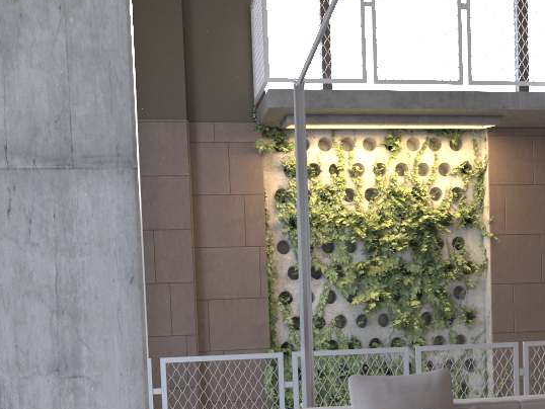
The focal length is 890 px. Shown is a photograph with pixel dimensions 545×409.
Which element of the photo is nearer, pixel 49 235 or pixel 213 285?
pixel 49 235

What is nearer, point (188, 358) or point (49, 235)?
point (49, 235)

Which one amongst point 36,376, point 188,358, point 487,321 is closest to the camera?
point 36,376

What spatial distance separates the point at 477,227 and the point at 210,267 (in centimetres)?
282

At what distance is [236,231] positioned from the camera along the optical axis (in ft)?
28.7

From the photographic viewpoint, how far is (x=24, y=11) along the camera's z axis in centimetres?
161

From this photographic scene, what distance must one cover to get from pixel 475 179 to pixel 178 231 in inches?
123

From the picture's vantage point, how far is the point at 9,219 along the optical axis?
1563mm

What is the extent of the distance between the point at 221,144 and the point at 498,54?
307 centimetres

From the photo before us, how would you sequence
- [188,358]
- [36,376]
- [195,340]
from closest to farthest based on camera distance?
[36,376] → [188,358] → [195,340]

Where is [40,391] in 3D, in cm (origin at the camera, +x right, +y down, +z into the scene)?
(-40, 32, 153)

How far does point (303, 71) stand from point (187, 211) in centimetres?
330

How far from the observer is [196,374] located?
27.6 feet

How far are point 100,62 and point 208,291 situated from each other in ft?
23.3

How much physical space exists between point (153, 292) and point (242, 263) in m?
0.91

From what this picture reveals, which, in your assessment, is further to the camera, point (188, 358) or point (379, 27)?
point (379, 27)

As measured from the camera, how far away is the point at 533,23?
959 centimetres

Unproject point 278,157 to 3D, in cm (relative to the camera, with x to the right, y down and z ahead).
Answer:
(6, -45, 902)

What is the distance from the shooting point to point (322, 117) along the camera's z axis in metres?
8.38

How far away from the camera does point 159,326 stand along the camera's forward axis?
842 cm

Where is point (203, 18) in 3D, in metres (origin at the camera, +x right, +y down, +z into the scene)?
(-0.65, -1.73, 8.96)

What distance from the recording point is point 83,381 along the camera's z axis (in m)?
1.55

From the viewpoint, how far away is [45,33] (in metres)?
1.61
